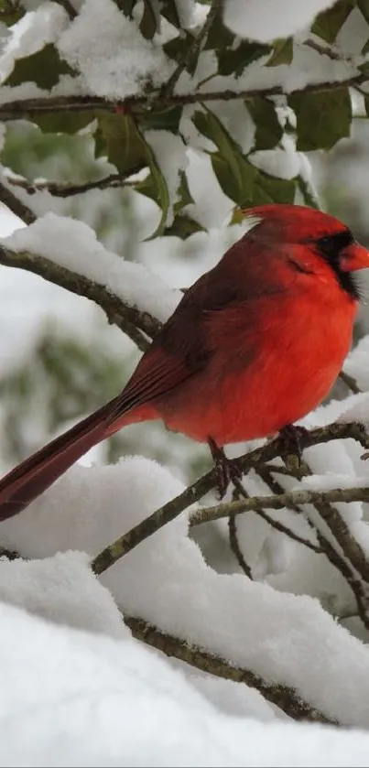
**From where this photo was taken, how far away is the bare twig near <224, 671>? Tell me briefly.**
606 millimeters.

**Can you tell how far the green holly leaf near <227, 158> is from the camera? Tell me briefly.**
The depth is 722 millimeters.

